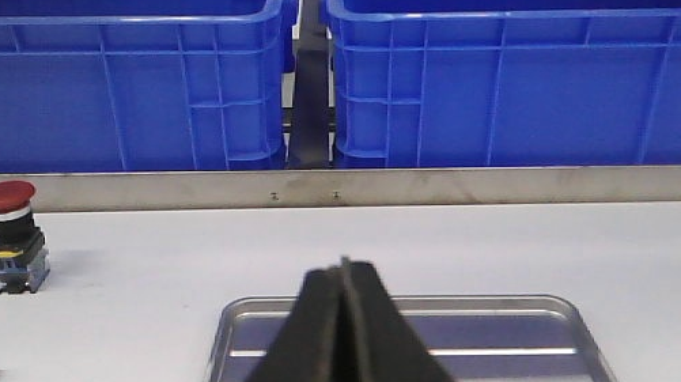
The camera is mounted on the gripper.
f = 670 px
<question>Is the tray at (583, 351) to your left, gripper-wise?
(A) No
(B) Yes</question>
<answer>A</answer>
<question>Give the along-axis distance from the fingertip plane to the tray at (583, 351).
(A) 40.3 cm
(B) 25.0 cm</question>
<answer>B</answer>
